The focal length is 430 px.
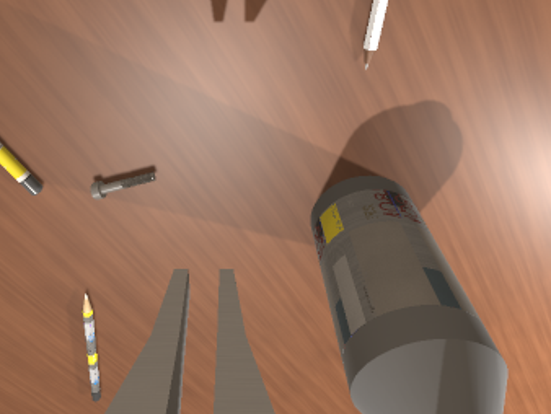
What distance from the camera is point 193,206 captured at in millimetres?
293

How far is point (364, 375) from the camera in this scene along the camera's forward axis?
0.208 metres

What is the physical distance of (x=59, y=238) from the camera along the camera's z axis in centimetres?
30.1

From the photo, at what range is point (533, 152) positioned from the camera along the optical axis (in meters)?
0.289

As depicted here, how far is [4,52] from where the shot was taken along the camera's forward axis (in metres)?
0.213

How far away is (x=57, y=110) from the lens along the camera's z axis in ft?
0.781

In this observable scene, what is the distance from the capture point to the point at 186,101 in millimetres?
243

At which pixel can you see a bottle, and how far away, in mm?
(418,354), 198 mm

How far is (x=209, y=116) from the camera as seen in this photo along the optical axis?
25.1 centimetres

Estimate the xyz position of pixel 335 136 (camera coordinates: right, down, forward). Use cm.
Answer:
(3.4, -4.6, 26.8)

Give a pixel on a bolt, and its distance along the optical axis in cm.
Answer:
(119, 184), 26.7 cm
